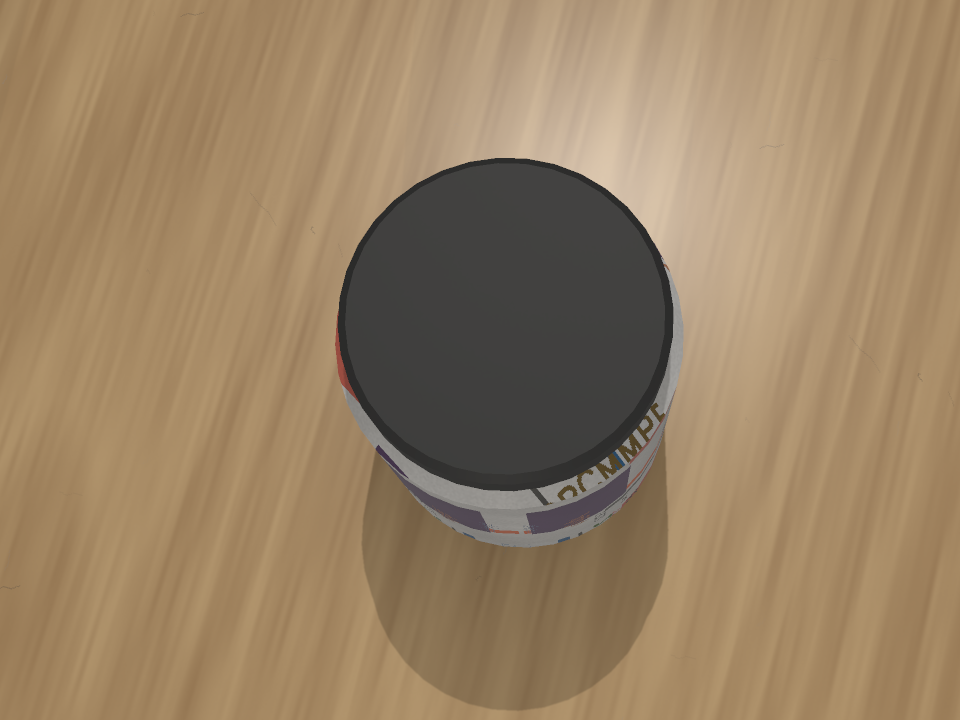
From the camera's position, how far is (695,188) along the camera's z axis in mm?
486

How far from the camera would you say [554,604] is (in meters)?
0.463

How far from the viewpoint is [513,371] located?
358mm

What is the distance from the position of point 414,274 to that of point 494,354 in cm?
2.6

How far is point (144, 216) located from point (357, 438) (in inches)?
3.83

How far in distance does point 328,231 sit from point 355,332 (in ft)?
0.438

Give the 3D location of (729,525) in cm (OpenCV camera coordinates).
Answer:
(7.2, 4.8, 46.4)

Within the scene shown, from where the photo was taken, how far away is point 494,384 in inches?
14.09

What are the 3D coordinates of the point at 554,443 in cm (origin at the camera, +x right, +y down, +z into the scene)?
(1.6, 1.8, 35.4)

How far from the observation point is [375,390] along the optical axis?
35.9 cm

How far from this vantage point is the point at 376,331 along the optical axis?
0.362 metres

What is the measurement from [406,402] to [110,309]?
0.541ft

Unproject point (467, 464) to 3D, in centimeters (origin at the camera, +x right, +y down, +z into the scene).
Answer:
(-0.3, 2.3, 35.5)

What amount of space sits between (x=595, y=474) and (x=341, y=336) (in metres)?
0.066

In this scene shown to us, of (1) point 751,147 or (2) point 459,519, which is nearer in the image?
(2) point 459,519

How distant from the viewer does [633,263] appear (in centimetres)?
36.2

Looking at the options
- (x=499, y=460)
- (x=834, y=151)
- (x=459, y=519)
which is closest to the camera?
(x=499, y=460)

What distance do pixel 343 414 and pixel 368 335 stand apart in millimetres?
119

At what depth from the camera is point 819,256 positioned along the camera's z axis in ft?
1.572

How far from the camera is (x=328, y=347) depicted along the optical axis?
48.3 centimetres

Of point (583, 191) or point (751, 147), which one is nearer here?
point (583, 191)

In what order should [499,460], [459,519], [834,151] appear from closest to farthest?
[499,460] < [459,519] < [834,151]
